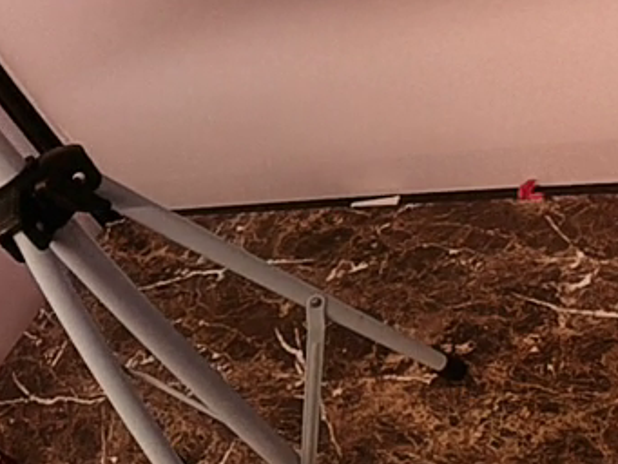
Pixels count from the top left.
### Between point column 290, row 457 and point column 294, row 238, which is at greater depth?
Comparing point column 294, row 238 and point column 290, row 457, the more distant object is point column 294, row 238.

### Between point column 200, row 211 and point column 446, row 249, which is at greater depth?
Comparing point column 446, row 249 and point column 200, row 211, the more distant object is point column 200, row 211.

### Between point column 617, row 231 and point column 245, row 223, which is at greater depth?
Comparing point column 245, row 223 and point column 617, row 231, the more distant object is point column 245, row 223.

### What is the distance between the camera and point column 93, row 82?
Along the camera's viewing axis, point column 93, row 82 is 774mm out.

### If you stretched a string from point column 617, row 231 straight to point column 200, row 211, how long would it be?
The Euclidean distance from point column 617, row 231 to point column 200, row 211 measures 555mm.

